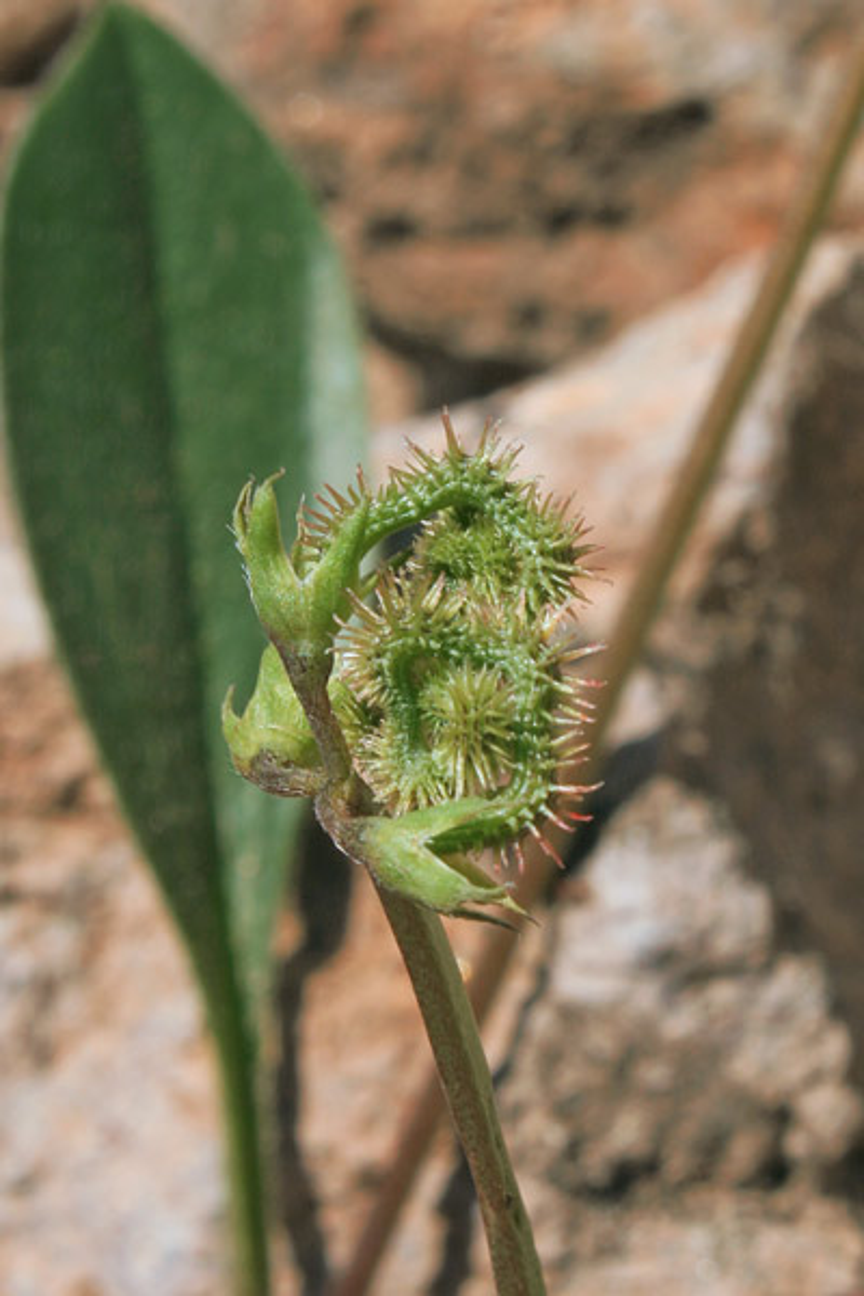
Tell me the width of the spiny seed pod seen at column 424, row 664 in the real world.
Answer: About 0.6 inches.
At what distance from the camera does the thick plant stem seen at column 465, row 1091 appear?
Answer: About 3.7 inches.
